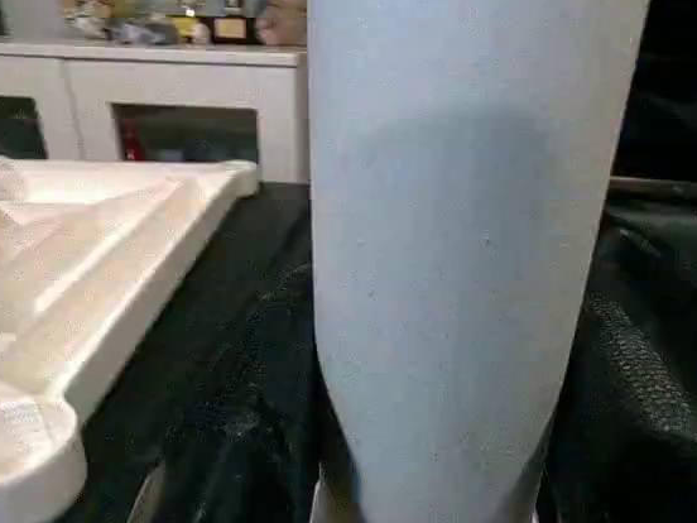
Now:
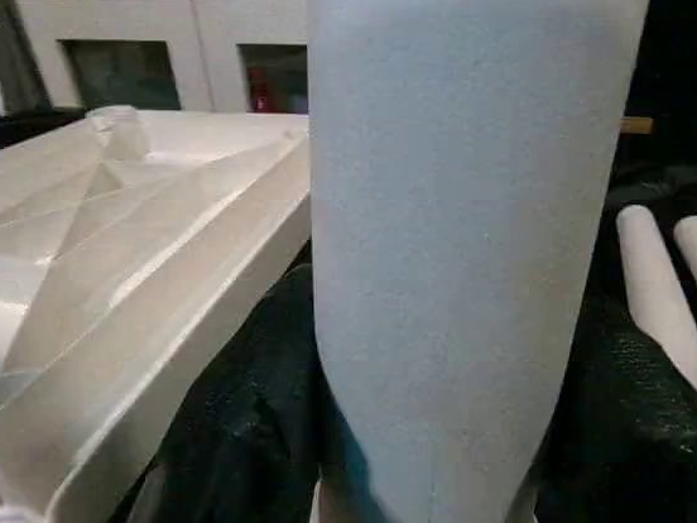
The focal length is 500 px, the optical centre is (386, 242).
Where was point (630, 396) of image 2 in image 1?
on the gripper
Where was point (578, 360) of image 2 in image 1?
on the gripper
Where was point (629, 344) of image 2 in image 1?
on the gripper
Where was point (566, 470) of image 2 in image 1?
on the gripper
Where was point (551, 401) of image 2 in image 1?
on the gripper
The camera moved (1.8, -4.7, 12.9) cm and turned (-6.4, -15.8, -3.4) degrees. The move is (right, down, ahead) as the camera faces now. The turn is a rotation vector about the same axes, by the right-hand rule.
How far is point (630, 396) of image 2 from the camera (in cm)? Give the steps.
Same point in image 1: it moves with the camera, so can't triangulate
Depth ~ 6.5 cm
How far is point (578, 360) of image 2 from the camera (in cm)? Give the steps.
Same point in image 1: it moves with the camera, so can't triangulate
Depth ~ 7.5 cm
